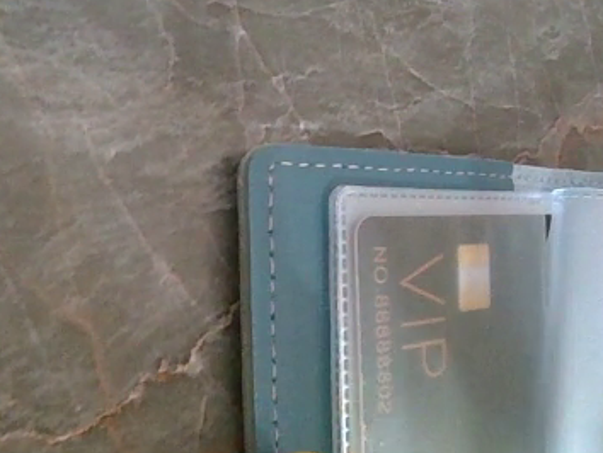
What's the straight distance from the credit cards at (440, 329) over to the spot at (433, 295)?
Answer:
Just about 0.6 cm.
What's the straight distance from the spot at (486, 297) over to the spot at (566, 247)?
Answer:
Just about 2.7 cm.
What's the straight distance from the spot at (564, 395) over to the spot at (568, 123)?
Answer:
Just about 6.0 cm.
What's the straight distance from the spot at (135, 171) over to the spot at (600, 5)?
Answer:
Just about 12.8 cm.
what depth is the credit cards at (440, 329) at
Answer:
11.0 cm, roughly.
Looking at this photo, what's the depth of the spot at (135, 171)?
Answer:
It's 8.6 cm away.
